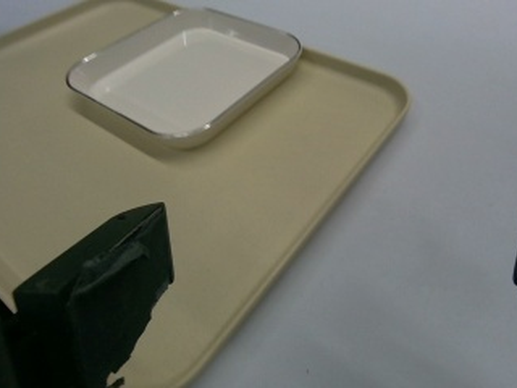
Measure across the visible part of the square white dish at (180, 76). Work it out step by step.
True size ≈ 15.1 cm
Edges: (119, 112), (278, 31)
Size in the image = √((278 − 119)² + (112 − 31)²) = 178 px
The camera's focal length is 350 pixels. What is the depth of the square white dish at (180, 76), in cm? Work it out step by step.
Distance from the camera = focal length × true size / size in the image = 350 × 15.1 / 178 = 29.7 cm
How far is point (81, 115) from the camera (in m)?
0.275
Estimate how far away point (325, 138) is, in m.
0.247
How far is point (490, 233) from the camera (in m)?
0.198
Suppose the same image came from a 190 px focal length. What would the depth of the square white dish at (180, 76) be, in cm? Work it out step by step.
Distance from the camera = focal length × true size / size in the image = 190 × 15.1 / 178 = 16.1 cm
